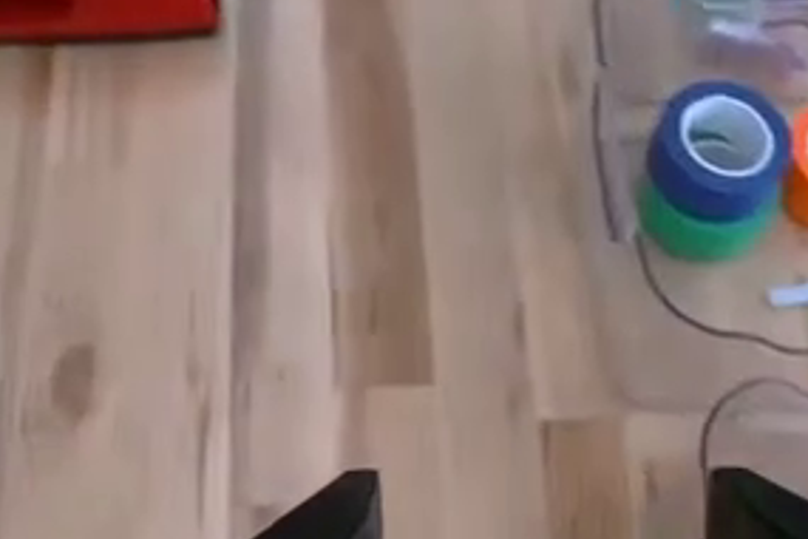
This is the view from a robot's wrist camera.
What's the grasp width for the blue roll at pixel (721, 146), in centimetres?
6.2 centimetres.

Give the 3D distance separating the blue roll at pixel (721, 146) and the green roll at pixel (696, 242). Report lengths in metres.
0.045 metres.

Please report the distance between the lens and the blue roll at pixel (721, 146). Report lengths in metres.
0.421 metres.

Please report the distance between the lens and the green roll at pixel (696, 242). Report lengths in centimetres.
43.5 centimetres.

